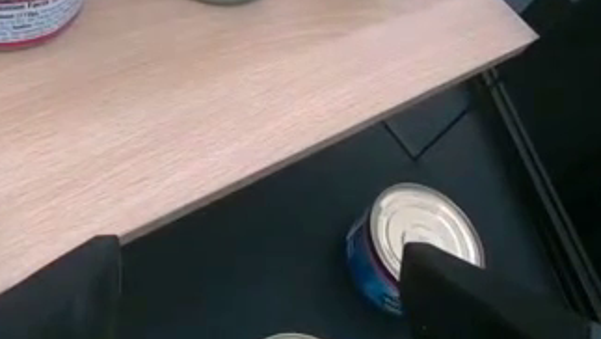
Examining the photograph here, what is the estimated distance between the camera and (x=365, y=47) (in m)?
0.333

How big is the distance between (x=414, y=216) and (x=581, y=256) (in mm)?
175

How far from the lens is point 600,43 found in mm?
1389

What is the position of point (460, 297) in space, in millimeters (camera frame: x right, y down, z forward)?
(22, 18, 90)

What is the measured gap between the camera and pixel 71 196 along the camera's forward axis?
0.215 meters

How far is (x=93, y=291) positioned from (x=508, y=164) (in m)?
0.523

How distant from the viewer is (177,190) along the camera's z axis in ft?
0.776

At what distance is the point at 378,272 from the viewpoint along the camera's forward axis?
403 mm

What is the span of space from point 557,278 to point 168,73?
38.1 cm

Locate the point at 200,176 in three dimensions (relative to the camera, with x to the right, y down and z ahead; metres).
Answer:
(-0.042, 0.003, 0.245)

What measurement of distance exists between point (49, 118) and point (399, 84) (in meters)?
0.182

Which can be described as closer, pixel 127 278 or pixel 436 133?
pixel 127 278

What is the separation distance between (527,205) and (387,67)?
0.268 metres

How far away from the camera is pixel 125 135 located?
24.0cm

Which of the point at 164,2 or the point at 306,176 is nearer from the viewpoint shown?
the point at 164,2

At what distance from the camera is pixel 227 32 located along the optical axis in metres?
0.295

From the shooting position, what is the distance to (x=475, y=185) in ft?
1.752

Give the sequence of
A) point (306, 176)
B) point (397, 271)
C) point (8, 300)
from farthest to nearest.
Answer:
point (306, 176) → point (397, 271) → point (8, 300)

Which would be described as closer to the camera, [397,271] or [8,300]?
[8,300]

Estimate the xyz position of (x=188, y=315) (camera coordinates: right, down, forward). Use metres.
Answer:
(-0.069, 0.090, 0.365)

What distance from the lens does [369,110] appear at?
307 millimetres

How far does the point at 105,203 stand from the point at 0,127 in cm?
5.0

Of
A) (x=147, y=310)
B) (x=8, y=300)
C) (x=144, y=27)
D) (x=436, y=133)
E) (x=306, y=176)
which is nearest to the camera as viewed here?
(x=8, y=300)
